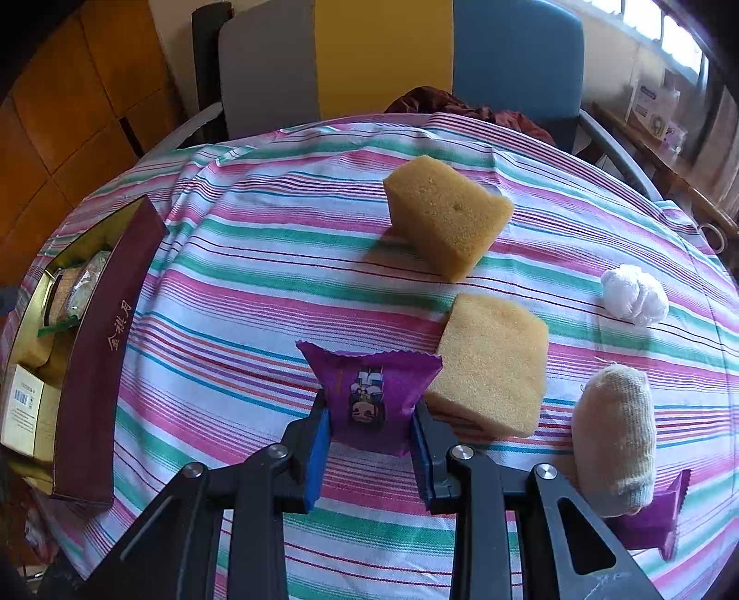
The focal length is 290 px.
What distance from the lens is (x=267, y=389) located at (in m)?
0.153

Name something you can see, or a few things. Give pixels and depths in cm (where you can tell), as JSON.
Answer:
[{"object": "white ball", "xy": [635, 293]}, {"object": "rolled beige sock", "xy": [614, 429]}, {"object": "striped tablecloth", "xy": [240, 259], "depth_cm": 20.4}, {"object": "purple snack packet", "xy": [370, 393], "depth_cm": 9.9}]

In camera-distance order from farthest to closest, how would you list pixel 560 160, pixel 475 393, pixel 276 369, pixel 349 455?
pixel 560 160 → pixel 276 369 → pixel 349 455 → pixel 475 393

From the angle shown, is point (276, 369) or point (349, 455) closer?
point (349, 455)

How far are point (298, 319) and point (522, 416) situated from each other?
0.137 metres

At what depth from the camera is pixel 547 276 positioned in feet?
0.592

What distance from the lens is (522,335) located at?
12.5 cm

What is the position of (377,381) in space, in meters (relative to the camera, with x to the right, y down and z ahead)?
(0.003, 0.020, 0.100)

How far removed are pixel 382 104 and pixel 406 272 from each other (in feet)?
2.323

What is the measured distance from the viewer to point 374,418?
0.325 ft

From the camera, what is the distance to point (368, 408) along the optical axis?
9.9 centimetres

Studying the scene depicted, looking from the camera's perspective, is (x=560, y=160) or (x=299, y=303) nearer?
(x=299, y=303)

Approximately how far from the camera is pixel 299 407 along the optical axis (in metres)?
0.147

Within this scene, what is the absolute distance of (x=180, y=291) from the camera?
18.3 centimetres

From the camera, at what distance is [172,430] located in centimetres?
13.8

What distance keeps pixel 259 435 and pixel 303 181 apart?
22.4 cm

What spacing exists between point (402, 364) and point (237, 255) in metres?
0.170

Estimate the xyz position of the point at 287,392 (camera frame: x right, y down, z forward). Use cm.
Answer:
(-4.5, 3.8, 15.2)
